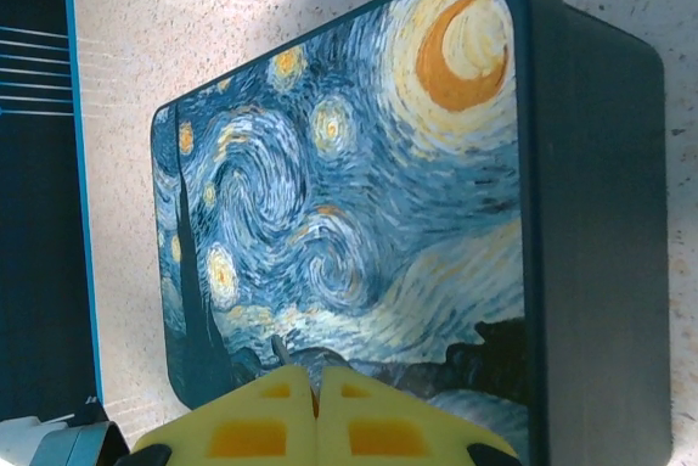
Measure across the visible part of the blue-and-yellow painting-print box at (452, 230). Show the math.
Physical size ~ 18.1 cm
Opposite edges: (157, 236), (664, 227)
Apparent size = sqrt((664 - 157)**2 + (236 - 227)**2) = 507 px
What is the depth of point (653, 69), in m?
0.12
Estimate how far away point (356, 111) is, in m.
0.11
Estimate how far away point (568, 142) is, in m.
0.08
